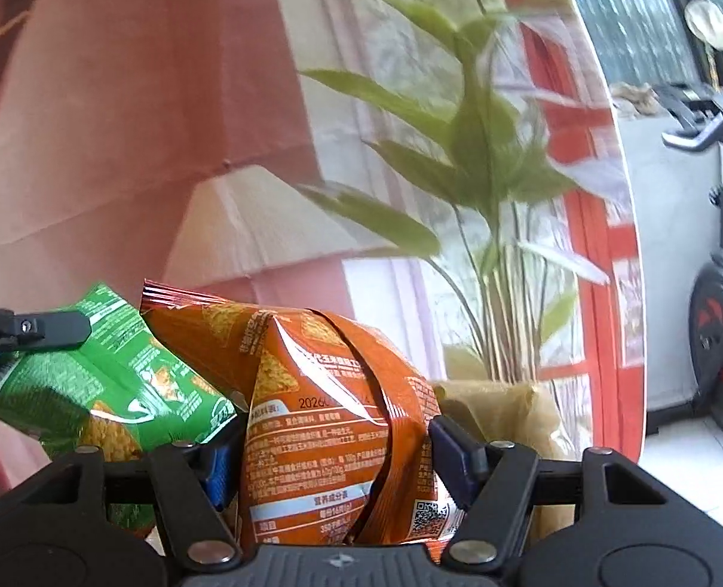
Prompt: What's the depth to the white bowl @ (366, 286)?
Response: I don't see a white bowl.

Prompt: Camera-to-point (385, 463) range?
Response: 4.3 inches from the camera.

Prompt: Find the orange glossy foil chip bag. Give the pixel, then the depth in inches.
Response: (333, 413), 4.2 inches

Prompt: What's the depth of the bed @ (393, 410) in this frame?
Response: I can't see the bed here.

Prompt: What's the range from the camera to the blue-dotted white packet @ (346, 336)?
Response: I can't find the blue-dotted white packet in this picture.

